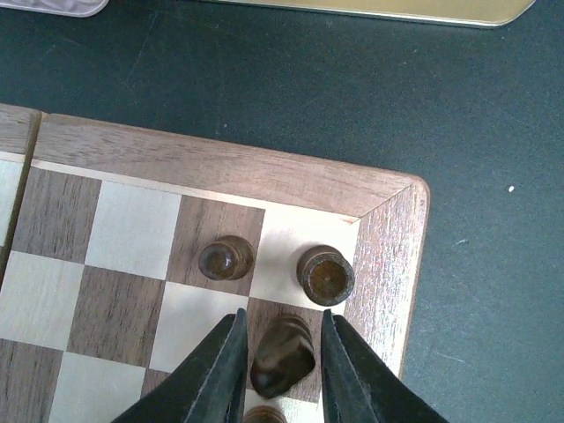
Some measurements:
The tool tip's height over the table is 1.8 inches.
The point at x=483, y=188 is 0.0 inches above the table.
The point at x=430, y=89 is 0.0 inches above the table.
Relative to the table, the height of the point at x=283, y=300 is 1.0 inches.
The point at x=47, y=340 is 1.0 inches above the table.
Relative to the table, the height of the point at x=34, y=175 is 1.0 inches.
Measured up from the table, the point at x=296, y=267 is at 1.0 inches.
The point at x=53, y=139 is 1.0 inches above the table.
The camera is 5.7 inches above the table.
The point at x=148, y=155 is 1.0 inches above the table.
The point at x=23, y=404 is 1.0 inches above the table.
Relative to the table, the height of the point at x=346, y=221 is 1.0 inches.
